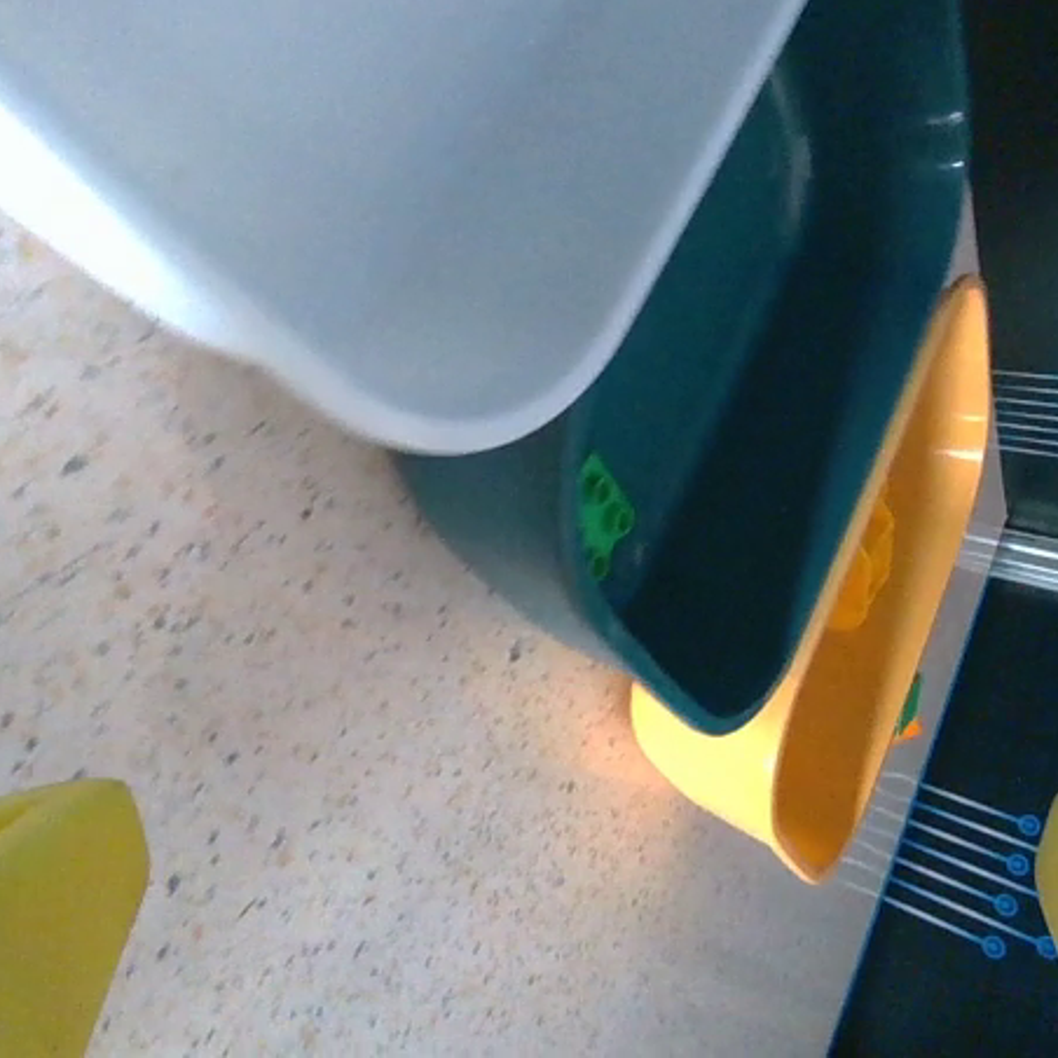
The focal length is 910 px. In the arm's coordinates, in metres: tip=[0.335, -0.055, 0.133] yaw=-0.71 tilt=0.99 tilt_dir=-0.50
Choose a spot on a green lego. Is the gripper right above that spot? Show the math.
Green lego: at (609, 518)
Going straight down, the gripper lands at: (22, 574)
Error right in the image ≈ 0.148 m
Error up in the image ≈ -0.025 m (as if seen from straight overhead; perspective puts the point's pixel above the landing spot)
Image right, in the arm's axes = (cos(yaw), sin(yaw)) = (cos(-0.71), sin(-0.71)) = (0.758, -0.652)
Image up, in the arm's axes = (-sin(yaw), cos(yaw)) = (0.652, 0.758)
Move = error right × image right + error up × image up = 0.148 × (0.758, -0.652) + (-0.025) × (0.652, 0.758) = (0.096, -0.115) m
New position = tip + move = (0.335, -0.055) + (0.096, -0.115) = (0.431, -0.170) m
Length of the move = √(0.096² + (-0.115)²) = 0.150 m
Lined up (within 0.02 m)? 0.150 ≥ 0.02, so no
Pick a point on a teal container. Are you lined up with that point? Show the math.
Teal container: at (665, 525)
Going straight down, the gripper lands at: (22, 574)
Error right in the image ≈ 0.204 m
Error up in the image ≈ -0.045 m (as if seen from straight overhead; perspective puts the point's pixel above the landing spot)
Image right, in the arm's axes = (cos(yaw), sin(yaw)) = (cos(-0.71), sin(-0.71)) = (0.758, -0.652)
Image up, in the arm's axes = (-sin(yaw), cos(yaw)) = (0.652, 0.758)
Move = error right × image right + error up × image up = 0.204 × (0.758, -0.652) + (-0.045) × (0.652, 0.758) = (0.125, -0.167) m
New position = tip + move = (0.335, -0.055) + (0.125, -0.167) = (0.460, -0.222) m
Length of the move = √(0.125² + (-0.167)²) = 0.209 m
Lined up (within 0.02 m)? 0.209 ≥ 0.02, so no
